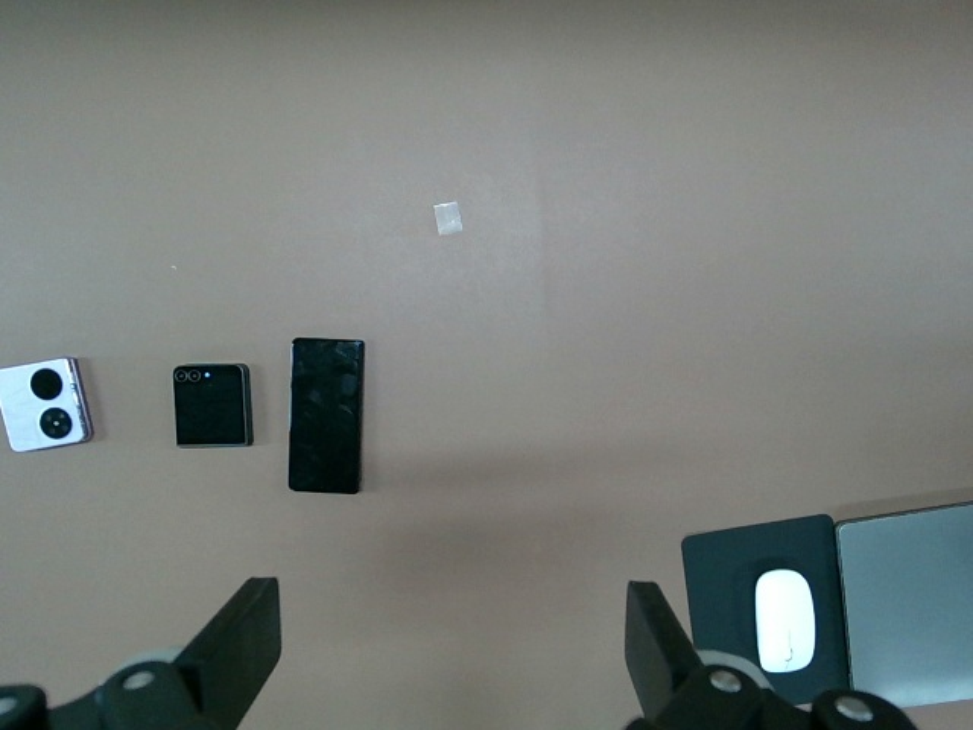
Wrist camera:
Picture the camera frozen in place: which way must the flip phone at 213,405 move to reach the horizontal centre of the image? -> right
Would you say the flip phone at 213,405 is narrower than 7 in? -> yes
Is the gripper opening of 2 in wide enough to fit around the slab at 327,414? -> no
